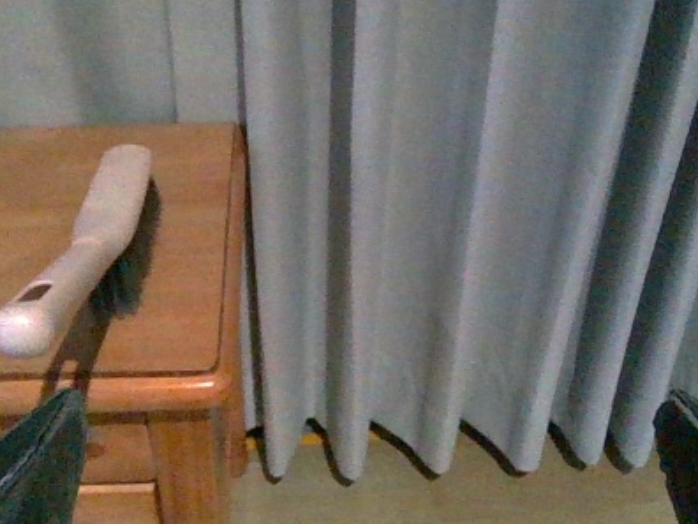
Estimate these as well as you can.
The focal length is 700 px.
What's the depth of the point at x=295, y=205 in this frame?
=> 0.775 meters.
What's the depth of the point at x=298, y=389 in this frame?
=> 0.937 meters.
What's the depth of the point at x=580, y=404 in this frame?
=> 0.990 meters.
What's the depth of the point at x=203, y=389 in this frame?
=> 0.400 meters.
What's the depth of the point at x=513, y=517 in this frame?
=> 0.970 meters.
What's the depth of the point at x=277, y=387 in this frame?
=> 0.896 meters.
